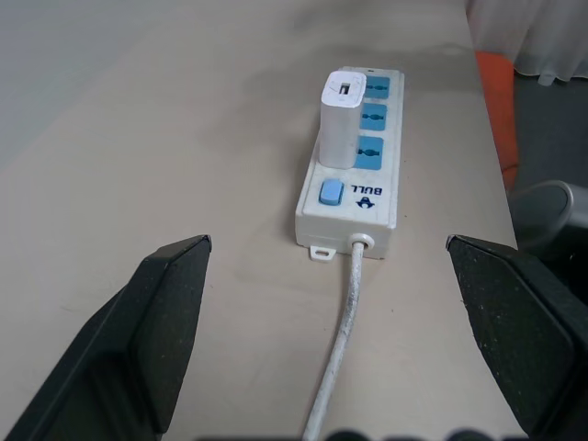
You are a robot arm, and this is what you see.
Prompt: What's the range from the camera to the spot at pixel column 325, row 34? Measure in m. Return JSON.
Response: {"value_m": 0.423}

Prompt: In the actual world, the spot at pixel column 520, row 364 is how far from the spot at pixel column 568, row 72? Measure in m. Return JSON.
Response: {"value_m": 1.633}

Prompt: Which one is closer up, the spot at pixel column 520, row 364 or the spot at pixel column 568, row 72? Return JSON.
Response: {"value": "spot at pixel column 520, row 364"}

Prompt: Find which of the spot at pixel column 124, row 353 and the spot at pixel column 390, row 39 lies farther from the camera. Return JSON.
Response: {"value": "spot at pixel column 390, row 39"}

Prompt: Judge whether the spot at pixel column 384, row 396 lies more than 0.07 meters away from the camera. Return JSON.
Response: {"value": true}

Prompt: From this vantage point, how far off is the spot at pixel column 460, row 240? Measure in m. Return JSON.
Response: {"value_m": 0.098}

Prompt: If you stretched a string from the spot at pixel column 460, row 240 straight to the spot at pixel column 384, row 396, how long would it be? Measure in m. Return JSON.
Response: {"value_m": 0.112}

